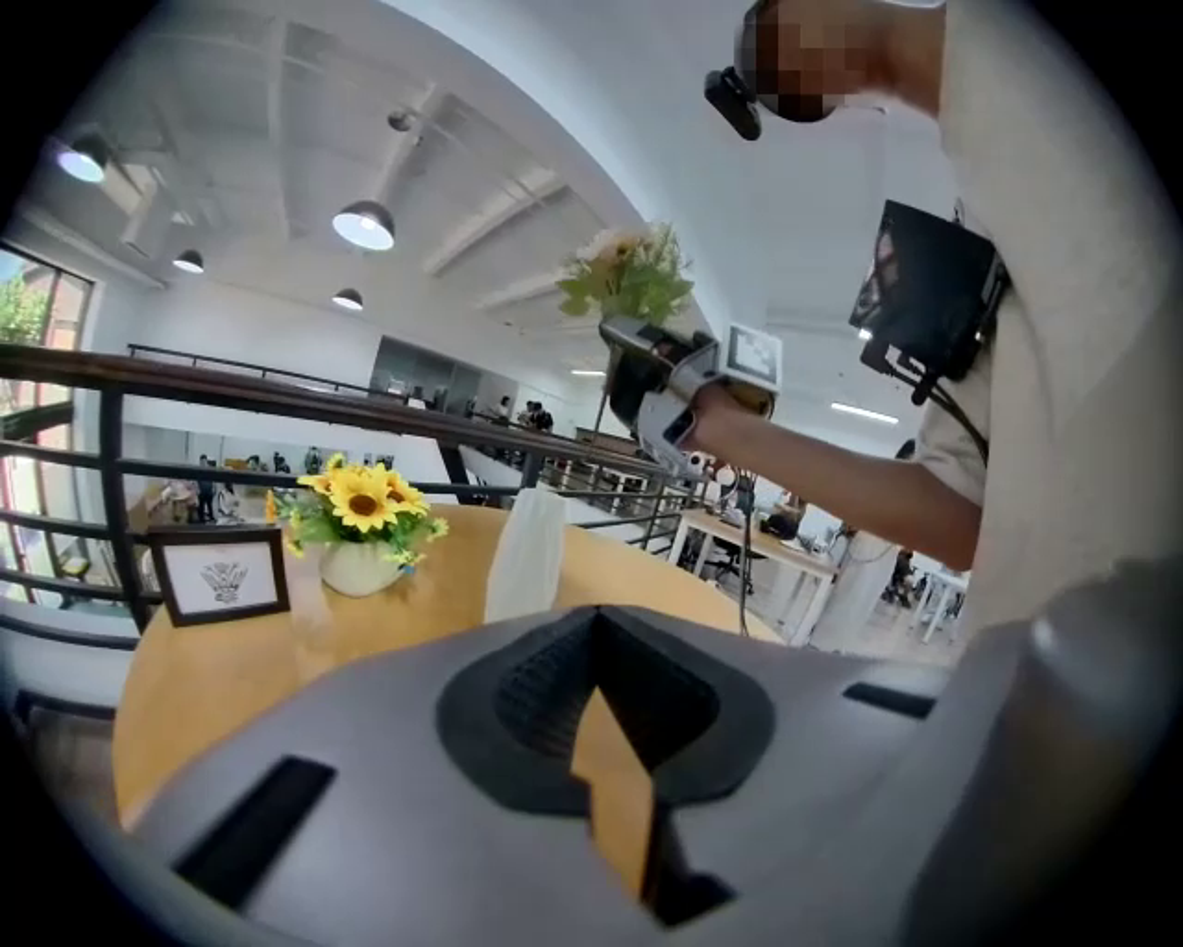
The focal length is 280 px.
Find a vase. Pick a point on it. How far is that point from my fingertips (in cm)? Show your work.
Where the fingertips would meet: pixel (613, 602), depth ≈ 11.0 cm
Vase: pixel (527, 553), depth ≈ 25.0 cm
Forward = object depth − fingertip depth = 25.0 − 11.0 = 14.0 cm
Right of the fingertips ≈ -7.0 cm
Down from the fingertips ≈ 2.1 cm
Straight-line distance = √(forward² + right² + down²) = √(14.0² + (-7.0)² + 2.1²) = 15.8 cm
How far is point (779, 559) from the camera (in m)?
1.291
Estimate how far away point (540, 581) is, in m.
0.255
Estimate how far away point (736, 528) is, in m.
1.608
